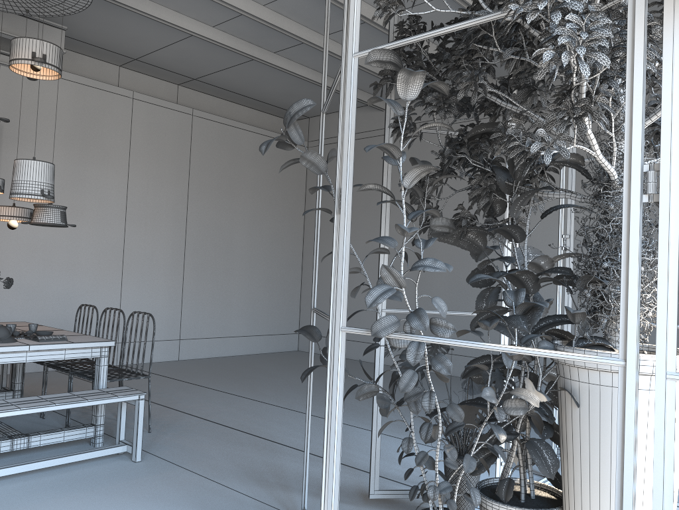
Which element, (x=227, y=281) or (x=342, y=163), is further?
(x=227, y=281)

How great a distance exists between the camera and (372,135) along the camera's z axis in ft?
32.6

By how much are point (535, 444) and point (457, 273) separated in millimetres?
6175

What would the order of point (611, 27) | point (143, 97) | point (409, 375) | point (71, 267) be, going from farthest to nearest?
point (143, 97), point (71, 267), point (409, 375), point (611, 27)

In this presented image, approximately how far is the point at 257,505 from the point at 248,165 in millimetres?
7221

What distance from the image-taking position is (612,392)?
7.68 ft

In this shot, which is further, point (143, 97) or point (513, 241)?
point (143, 97)

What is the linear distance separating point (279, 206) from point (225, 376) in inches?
145

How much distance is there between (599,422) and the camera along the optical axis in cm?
237

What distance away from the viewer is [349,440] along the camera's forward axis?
4.90 meters

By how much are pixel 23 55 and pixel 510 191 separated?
4.15 meters

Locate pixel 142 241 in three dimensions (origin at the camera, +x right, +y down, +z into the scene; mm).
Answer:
(-2833, -196, 8475)

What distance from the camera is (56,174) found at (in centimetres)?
757

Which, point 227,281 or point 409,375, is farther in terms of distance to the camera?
point 227,281

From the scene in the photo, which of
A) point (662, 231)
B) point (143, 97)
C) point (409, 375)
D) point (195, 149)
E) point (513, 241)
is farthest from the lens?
point (195, 149)

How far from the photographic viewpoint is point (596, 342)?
8.15 ft

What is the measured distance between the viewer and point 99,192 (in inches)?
315

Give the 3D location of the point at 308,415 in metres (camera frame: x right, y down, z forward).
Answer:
(-0.17, 0.87, 3.18)

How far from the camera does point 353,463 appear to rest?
14.1 ft

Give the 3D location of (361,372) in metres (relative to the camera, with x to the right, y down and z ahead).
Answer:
(0.31, 1.71, 8.59)

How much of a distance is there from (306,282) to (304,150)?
2.44 metres

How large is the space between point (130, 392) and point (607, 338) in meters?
3.13

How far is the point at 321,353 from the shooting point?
283 cm
